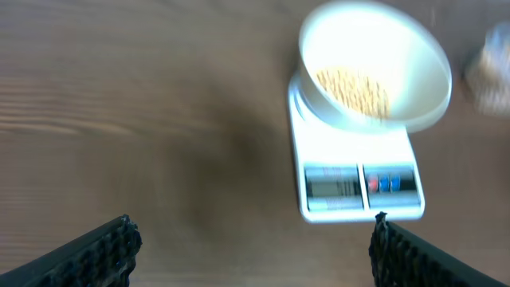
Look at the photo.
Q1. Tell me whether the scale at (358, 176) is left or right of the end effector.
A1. The scale at (358, 176)? right.

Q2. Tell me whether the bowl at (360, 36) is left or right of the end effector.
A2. The bowl at (360, 36)? right.

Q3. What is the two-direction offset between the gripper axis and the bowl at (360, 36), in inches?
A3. Move 5.2 in right and 2.0 in up.

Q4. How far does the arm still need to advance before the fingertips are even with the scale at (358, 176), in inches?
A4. The scale at (358, 176): 7.3 in.

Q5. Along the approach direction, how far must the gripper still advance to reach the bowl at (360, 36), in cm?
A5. Looks like 28.7 cm.

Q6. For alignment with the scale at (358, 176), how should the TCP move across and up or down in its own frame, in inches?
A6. Shift 4.7 in right and 3.7 in down.

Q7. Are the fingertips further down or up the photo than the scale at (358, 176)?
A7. In the photo, the fingertips appear further down.

